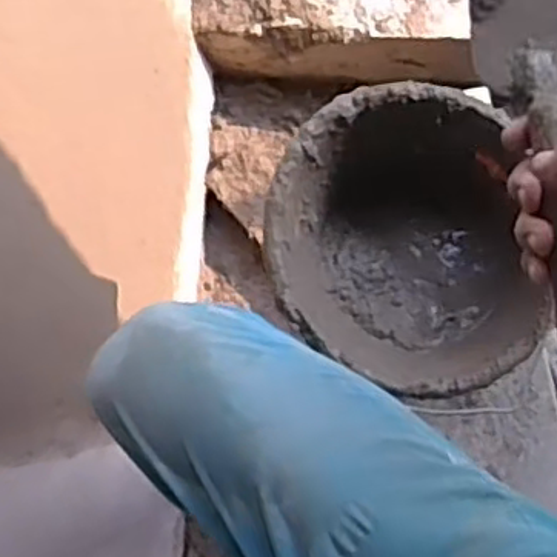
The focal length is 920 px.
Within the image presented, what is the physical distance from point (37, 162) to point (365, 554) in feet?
2.56

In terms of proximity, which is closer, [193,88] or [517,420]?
[517,420]

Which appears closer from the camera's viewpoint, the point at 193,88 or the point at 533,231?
the point at 533,231

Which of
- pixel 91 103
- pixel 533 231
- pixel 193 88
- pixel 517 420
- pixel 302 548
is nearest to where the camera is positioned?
pixel 533 231

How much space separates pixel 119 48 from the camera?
1.39 meters

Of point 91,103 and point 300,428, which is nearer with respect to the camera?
point 300,428

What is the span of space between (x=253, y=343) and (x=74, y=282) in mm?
667

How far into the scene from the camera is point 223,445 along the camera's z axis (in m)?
0.62

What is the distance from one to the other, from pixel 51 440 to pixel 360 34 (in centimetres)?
92.4

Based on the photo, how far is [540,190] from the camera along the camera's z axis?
492 millimetres

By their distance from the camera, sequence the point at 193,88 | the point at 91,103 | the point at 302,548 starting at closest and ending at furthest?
the point at 302,548 < the point at 91,103 < the point at 193,88

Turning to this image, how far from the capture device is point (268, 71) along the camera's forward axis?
5.938 ft

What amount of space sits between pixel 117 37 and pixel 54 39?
0.603 ft

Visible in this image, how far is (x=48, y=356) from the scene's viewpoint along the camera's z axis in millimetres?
1180

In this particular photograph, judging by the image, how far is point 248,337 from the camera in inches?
25.89

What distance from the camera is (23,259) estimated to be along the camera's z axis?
110.4 centimetres

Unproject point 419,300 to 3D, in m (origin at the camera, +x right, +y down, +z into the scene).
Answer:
(0.128, 0.020, 0.823)

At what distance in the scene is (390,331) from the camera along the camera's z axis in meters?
0.82

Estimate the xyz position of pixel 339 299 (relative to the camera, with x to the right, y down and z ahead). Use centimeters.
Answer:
(5.5, 1.9, 82.6)

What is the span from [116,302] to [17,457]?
33.6cm

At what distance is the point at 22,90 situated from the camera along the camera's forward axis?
1152 millimetres

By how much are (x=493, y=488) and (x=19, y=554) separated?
0.71 m

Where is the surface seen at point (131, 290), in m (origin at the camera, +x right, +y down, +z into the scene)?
(-0.220, 0.017, 1.446)
